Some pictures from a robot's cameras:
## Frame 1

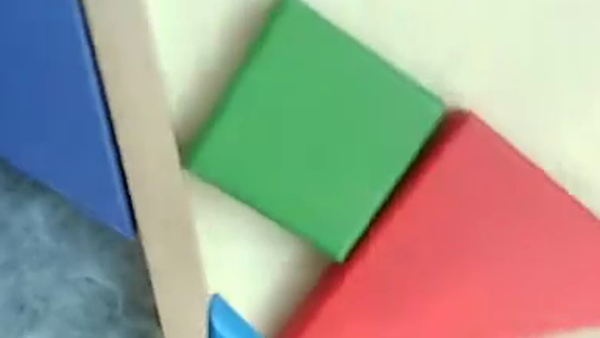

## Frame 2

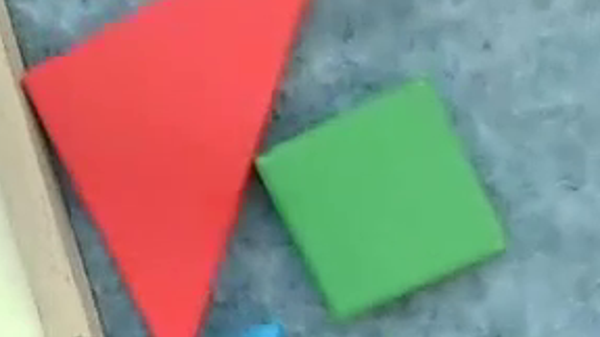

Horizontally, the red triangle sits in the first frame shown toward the right.
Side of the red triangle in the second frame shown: left.
